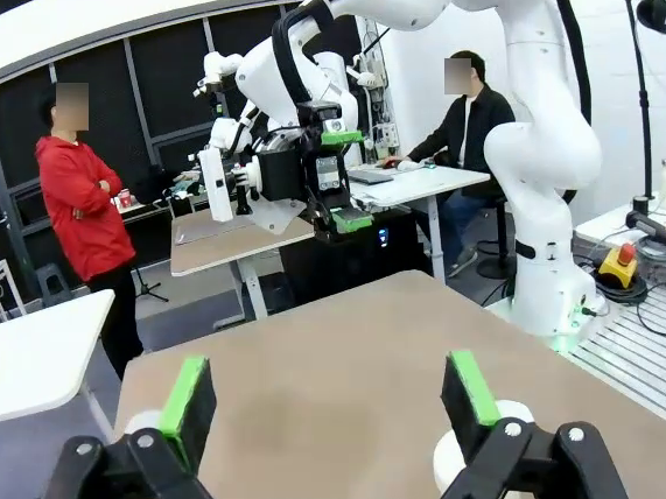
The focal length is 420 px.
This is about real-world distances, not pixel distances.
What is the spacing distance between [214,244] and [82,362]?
1.06 metres

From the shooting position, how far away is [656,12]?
764mm

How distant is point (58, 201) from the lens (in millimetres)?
1555

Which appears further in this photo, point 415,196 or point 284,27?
point 415,196

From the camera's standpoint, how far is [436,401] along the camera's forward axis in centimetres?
47.0

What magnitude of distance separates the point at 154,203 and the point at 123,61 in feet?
5.12

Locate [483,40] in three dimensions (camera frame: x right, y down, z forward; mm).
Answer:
(1239, -1716, 3015)

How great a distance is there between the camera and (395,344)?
1.999 feet

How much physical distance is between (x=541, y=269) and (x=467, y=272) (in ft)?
7.36

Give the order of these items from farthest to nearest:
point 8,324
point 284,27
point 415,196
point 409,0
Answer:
point 415,196 → point 8,324 → point 409,0 → point 284,27

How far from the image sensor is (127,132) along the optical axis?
12.783 ft

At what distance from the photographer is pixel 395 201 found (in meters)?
1.78

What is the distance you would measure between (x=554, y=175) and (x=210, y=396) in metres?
0.65

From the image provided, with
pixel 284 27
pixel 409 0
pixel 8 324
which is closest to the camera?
pixel 284 27

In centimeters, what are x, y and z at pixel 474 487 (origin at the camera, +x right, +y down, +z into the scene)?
(2.9, 4.9, 7.4)

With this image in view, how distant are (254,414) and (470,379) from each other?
457mm

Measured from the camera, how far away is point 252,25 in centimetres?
407.8

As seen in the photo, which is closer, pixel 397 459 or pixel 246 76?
pixel 397 459

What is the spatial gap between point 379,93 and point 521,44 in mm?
4415

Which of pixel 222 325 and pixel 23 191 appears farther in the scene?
pixel 23 191

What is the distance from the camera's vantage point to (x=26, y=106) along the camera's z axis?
136.88 inches

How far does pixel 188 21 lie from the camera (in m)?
3.81

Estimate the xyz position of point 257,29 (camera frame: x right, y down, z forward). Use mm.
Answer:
(-822, -2394, 4113)
